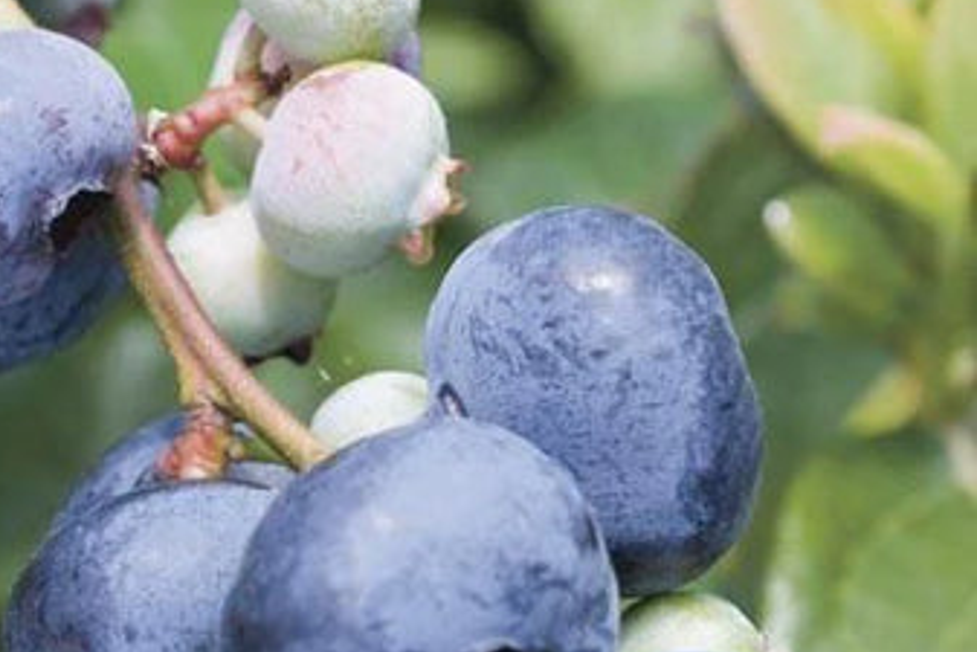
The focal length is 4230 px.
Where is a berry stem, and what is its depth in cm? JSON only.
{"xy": [201, 331], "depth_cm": 17.6}
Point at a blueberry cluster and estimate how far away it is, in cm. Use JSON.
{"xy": [485, 650], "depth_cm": 15.9}
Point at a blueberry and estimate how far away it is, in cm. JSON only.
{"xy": [418, 624], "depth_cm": 15.9}
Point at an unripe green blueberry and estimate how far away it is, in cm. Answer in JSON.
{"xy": [352, 169], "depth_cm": 17.9}
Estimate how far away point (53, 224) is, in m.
0.182
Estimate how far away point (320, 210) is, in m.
0.181
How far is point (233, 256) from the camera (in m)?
0.187
